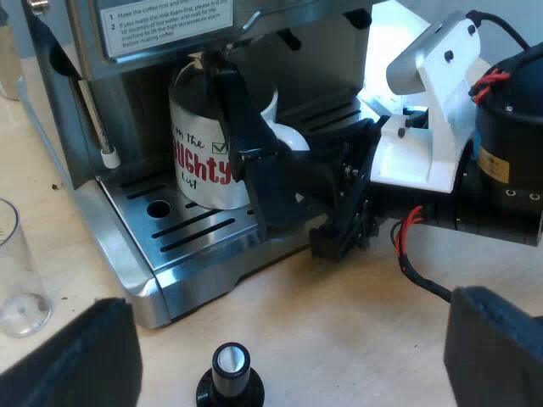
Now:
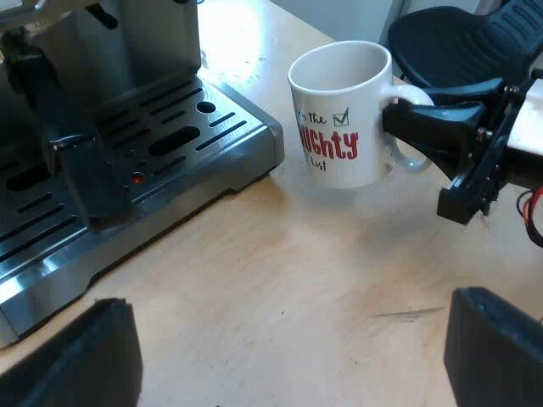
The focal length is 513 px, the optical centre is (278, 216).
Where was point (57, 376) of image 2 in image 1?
on the gripper
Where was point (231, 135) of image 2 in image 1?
hidden
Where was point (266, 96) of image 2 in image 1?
hidden
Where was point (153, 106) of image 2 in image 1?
[312, 123]
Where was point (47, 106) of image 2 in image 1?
[238, 119]
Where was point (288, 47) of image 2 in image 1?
hidden
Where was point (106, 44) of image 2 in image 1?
[281, 63]
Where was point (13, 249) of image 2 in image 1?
[179, 241]
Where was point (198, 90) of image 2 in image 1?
[356, 112]
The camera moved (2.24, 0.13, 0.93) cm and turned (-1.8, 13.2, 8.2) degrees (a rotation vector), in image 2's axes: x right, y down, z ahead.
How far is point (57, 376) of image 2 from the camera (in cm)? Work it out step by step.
Match in image 1: it moves with the camera, so can't triangulate
Depth ≈ 8.3 cm
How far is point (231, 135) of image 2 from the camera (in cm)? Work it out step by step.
Match in image 1: hidden, so can't triangulate
Depth ≈ 48.3 cm
